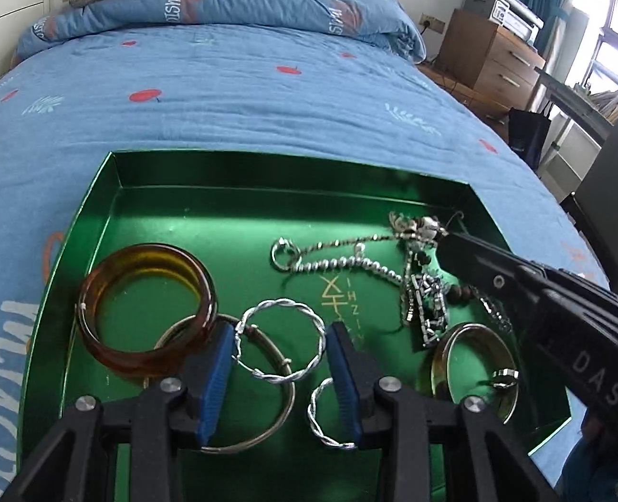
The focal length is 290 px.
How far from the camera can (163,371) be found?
0.347ft

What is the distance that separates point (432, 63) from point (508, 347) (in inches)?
68.62

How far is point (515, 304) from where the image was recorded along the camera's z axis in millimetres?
74

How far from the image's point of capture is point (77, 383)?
0.099 metres

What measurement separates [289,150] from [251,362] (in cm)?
19.9

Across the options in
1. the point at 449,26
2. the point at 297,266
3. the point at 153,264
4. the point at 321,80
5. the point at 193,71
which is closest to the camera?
the point at 153,264

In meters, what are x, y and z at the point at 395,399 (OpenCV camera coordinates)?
(0.025, 0.042, 0.073)

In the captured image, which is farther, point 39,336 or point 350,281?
point 350,281

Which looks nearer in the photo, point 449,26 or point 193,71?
point 193,71

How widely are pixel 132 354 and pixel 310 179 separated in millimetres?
164

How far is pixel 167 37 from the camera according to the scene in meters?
0.523

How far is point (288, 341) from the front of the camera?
146 mm

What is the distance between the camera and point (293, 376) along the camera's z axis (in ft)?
0.411

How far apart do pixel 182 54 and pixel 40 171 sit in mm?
396

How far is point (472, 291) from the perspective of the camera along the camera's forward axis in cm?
19.3

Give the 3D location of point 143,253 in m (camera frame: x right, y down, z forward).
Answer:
(-0.090, 0.001, 0.142)

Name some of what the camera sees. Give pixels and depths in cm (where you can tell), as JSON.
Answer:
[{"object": "amber bangle", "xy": [146, 307]}, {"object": "plain thin ring", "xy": [266, 427]}, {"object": "small silver ring", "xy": [504, 379]}, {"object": "green tray", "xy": [237, 179], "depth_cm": 20.0}, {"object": "twisted silver hoop", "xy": [280, 340]}, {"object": "blue bed", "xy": [237, 88], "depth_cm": 34.1}]

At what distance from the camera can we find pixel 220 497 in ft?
0.290
